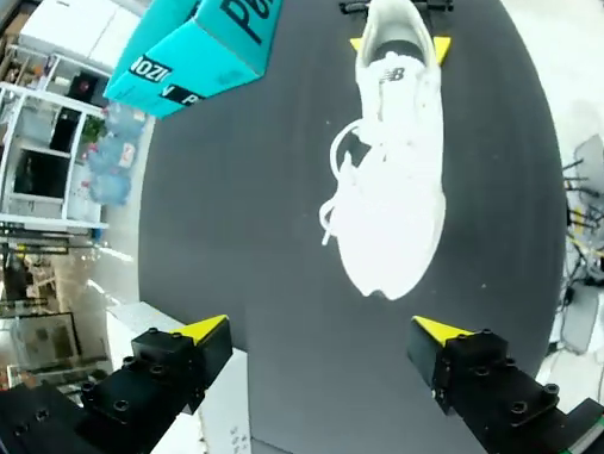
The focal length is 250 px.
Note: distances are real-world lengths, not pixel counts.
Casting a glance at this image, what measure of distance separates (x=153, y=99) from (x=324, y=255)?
1.368ft

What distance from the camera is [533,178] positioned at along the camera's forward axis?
184mm

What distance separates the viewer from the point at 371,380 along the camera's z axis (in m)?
0.25

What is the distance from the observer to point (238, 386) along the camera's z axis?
0.982 feet

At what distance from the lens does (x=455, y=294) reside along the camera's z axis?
219mm

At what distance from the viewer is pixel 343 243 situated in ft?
0.69

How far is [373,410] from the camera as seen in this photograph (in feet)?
0.79

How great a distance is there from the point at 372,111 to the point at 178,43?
0.27 m

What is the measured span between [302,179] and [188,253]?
22.3 cm

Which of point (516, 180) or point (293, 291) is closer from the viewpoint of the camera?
point (516, 180)

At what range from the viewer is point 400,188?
17.8 centimetres

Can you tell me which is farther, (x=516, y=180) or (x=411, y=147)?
(x=516, y=180)

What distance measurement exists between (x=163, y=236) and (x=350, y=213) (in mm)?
365

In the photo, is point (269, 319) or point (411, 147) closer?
point (411, 147)

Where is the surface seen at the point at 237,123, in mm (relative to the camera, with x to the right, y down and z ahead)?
(-100, -156, 351)

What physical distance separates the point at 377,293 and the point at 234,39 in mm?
370

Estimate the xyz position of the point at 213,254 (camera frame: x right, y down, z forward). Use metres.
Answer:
(-0.130, 0.040, 0.353)

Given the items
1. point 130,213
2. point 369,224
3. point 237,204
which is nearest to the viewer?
point 369,224

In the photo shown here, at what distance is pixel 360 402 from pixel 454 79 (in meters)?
0.41

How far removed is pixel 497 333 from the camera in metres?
0.19

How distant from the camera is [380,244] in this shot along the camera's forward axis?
0.19 m

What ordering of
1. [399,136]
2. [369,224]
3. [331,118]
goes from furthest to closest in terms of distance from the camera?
1. [331,118]
2. [369,224]
3. [399,136]

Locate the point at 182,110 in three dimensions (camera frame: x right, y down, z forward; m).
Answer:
(-0.240, -0.229, 0.420)
